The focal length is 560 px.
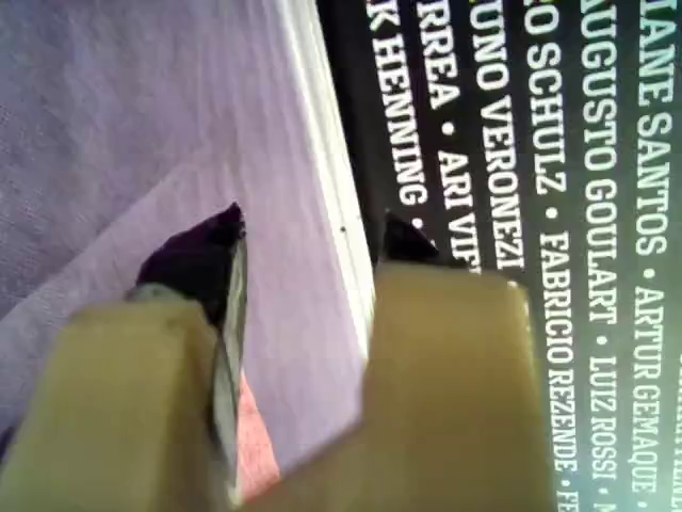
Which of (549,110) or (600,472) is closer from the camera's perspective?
(549,110)

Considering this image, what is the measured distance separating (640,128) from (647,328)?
213 millimetres

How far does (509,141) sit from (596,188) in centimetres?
9.0

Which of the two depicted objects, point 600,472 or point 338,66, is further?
point 600,472

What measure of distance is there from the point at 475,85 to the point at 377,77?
8.5 centimetres

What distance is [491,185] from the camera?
0.530 meters

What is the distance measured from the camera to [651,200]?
50.1 centimetres

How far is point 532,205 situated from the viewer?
53.1cm

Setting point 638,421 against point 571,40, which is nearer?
point 571,40

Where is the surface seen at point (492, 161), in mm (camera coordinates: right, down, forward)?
(162, -95, 518)

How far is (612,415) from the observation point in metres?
0.642

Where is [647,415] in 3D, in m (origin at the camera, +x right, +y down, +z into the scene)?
(0.372, 0.170, 0.630)

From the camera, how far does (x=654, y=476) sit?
67.4 centimetres

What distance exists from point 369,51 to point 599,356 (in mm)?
402

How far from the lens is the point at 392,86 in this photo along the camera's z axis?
1.640ft

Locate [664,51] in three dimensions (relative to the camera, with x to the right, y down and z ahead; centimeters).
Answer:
(27.6, -16.9, 44.3)

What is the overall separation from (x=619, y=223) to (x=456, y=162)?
0.161 metres

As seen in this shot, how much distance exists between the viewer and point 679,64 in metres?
0.445

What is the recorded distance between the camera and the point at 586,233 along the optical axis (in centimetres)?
53.2

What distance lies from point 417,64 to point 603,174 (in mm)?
194

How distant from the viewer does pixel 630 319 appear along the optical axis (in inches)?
22.40
